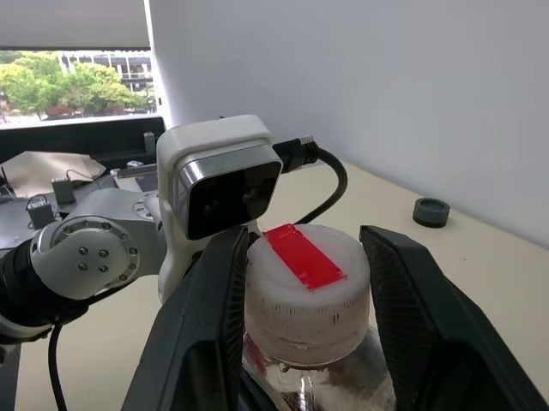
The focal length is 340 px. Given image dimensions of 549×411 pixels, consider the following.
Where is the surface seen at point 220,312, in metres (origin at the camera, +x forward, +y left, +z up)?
(0.062, 0.009, -0.020)

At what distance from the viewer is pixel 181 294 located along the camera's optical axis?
68mm

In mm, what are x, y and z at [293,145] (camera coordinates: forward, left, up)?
(163, -12, 29)

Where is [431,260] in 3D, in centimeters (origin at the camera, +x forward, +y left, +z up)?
(7.3, -3.5, -1.2)

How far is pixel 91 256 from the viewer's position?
225mm

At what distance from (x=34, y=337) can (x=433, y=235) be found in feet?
2.005

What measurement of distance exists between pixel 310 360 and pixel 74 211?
21.4 centimetres

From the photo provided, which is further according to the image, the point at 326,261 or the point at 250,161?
the point at 250,161

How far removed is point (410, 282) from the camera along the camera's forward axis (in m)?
0.068

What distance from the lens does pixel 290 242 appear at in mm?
101

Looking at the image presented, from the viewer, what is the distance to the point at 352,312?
87mm

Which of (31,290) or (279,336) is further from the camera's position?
(31,290)

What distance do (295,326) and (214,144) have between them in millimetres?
76

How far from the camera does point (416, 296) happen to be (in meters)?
0.065

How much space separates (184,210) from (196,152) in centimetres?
2.3

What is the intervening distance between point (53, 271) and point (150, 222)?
0.072m

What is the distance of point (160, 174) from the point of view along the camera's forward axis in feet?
0.457

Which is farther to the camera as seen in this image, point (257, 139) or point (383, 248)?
point (257, 139)

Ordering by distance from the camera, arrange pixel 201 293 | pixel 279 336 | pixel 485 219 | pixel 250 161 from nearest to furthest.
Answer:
1. pixel 201 293
2. pixel 279 336
3. pixel 250 161
4. pixel 485 219

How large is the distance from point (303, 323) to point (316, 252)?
0.068 feet

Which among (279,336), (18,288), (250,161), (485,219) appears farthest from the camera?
(485,219)

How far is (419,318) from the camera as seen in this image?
63mm

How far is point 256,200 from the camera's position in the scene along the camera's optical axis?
0.149 m
